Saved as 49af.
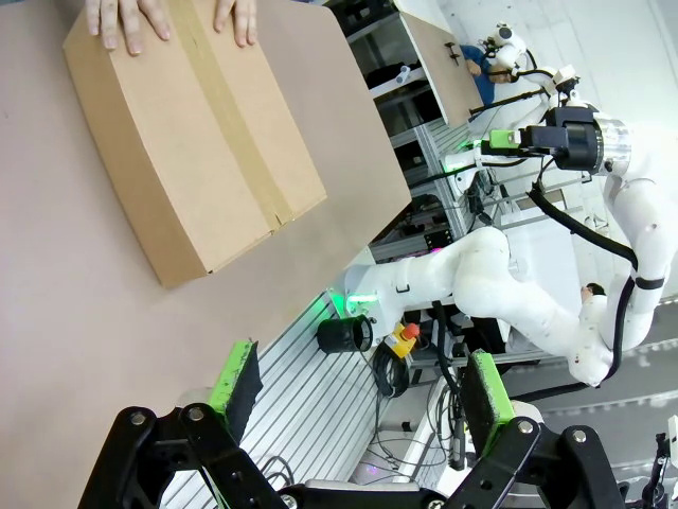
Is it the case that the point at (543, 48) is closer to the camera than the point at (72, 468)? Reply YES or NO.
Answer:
NO.
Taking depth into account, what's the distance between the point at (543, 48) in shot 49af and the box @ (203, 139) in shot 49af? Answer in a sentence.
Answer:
Measured point to point, the point at (543, 48) in shot 49af and the box @ (203, 139) in shot 49af are 3258 millimeters apart.
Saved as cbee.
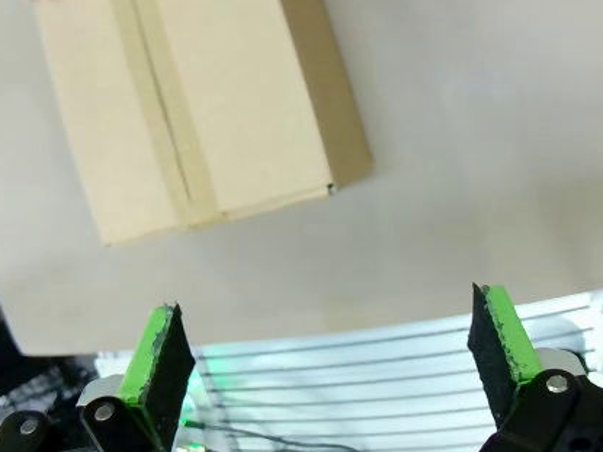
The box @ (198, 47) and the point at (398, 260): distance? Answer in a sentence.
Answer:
Measured point to point, the box @ (198, 47) and the point at (398, 260) are 261 millimeters apart.
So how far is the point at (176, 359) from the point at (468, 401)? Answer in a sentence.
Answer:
The real-world distance between the point at (176, 359) and the point at (468, 401) is approximately 620 millimeters.
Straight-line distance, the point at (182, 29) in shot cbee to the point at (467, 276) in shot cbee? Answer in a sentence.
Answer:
The 3D distance between the point at (182, 29) in shot cbee and the point at (467, 276) in shot cbee comes to 327 millimeters.
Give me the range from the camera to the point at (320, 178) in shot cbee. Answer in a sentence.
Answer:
The depth at the point at (320, 178) in shot cbee is 382 millimeters.
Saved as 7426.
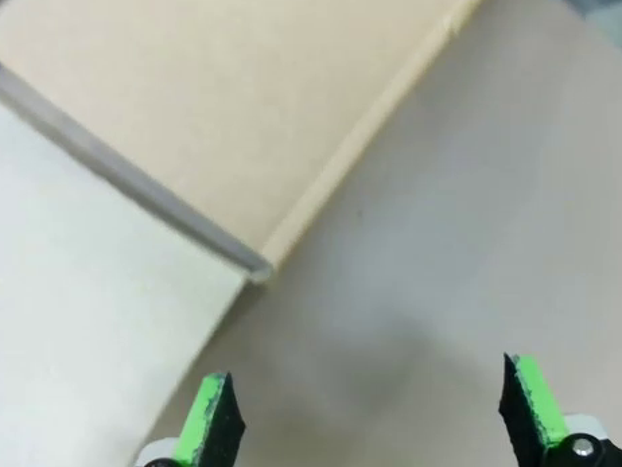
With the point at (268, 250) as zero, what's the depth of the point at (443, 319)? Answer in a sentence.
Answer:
The point at (443, 319) sits deeper in the scene than the point at (268, 250), by 110 millimeters.
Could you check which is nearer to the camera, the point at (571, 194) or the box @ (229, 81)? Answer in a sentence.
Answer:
Of the point at (571, 194) and the box @ (229, 81), the camera is closer to the box @ (229, 81).
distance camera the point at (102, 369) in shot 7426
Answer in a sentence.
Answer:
Relative to the camera, the point at (102, 369) in shot 7426 sits at a depth of 137 millimeters.
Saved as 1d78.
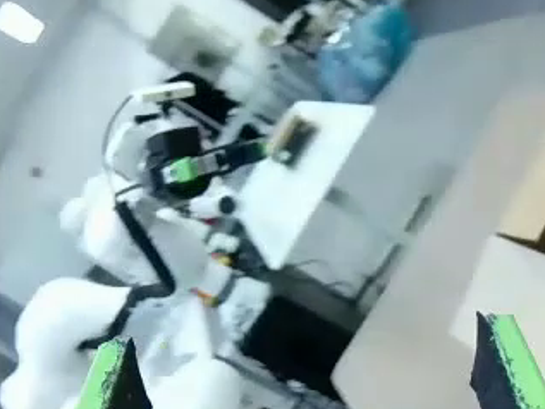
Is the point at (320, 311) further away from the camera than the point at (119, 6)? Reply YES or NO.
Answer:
NO.
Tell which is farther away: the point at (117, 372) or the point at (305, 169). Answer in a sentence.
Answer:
As for the point at (117, 372) and the point at (305, 169), the farther away is the point at (305, 169).
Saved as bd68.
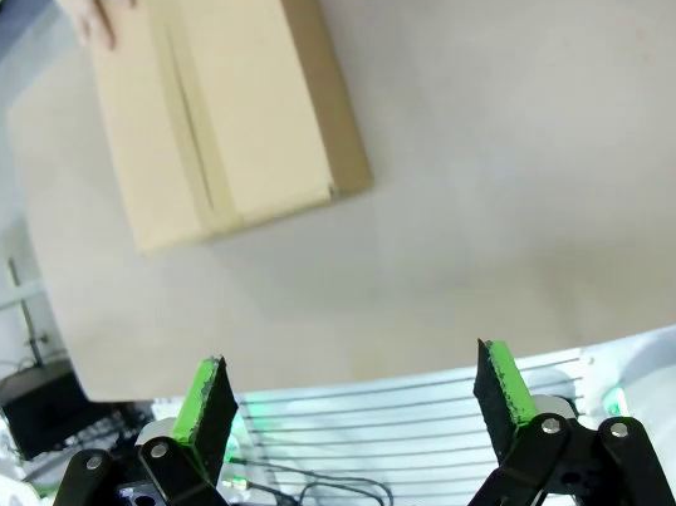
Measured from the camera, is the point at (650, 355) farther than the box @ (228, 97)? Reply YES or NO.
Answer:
YES.
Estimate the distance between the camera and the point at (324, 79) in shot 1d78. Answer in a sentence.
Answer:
The camera sees the point at (324, 79) in shot 1d78 at a depth of 4289 millimeters.
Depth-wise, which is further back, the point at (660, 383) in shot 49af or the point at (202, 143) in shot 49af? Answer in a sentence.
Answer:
For the point at (660, 383) in shot 49af versus the point at (202, 143) in shot 49af, the deeper object is the point at (660, 383) in shot 49af.
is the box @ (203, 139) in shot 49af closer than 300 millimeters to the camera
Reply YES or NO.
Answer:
NO.
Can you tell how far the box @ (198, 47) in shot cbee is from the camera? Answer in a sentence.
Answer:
The camera sees the box @ (198, 47) in shot cbee at a depth of 393 millimeters.
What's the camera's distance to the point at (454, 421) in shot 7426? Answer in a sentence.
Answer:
Seen from the camera, the point at (454, 421) in shot 7426 lies at a depth of 238 millimeters.
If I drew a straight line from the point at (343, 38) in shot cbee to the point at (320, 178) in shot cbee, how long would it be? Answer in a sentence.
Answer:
As the crow flies, the point at (343, 38) in shot cbee to the point at (320, 178) in shot cbee is 151 millimeters.
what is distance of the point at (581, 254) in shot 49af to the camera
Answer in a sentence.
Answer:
The point at (581, 254) in shot 49af has a depth from the camera of 3027 millimeters.
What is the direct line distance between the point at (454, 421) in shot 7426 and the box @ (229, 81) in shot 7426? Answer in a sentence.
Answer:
distance from the point at (454, 421) in shot 7426 to the box @ (229, 81) in shot 7426 is roughly 201 millimeters
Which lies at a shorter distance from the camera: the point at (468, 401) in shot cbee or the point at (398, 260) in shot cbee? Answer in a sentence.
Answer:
Between the point at (468, 401) in shot cbee and the point at (398, 260) in shot cbee, the one closer to the camera is the point at (398, 260) in shot cbee.
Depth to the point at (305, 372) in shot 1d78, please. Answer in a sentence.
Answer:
The point at (305, 372) in shot 1d78 lies at roughly 2005 millimeters from the camera.
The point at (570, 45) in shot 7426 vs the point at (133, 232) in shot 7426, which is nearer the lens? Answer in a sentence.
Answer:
Weighing the point at (570, 45) in shot 7426 against the point at (133, 232) in shot 7426 for camera distance, the nearer is the point at (133, 232) in shot 7426.
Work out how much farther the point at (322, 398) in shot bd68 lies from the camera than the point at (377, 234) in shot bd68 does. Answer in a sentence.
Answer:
Taking the point at (377, 234) in shot bd68 as the reference, the point at (322, 398) in shot bd68 is farther away by 237 millimeters.
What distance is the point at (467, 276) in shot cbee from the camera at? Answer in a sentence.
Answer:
The z-distance from the camera to the point at (467, 276) in shot cbee is 467 millimeters.
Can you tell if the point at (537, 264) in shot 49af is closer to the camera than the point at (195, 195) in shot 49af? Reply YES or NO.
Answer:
NO.
